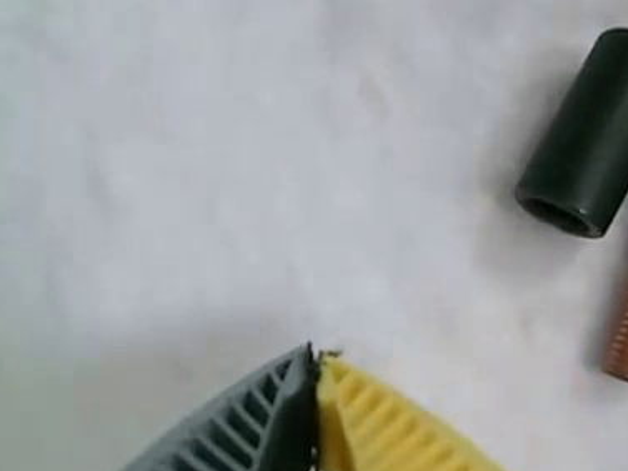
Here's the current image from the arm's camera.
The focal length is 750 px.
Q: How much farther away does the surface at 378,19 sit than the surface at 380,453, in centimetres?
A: 5.0 cm
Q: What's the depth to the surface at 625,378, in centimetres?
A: 13.1 cm
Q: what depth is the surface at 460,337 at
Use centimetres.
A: 14.0 cm
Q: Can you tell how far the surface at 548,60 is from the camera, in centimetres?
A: 14.7 cm
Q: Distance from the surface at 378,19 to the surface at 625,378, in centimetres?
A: 8.4 cm
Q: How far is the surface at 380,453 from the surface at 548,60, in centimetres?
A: 8.7 cm
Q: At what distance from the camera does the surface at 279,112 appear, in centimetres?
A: 15.2 cm
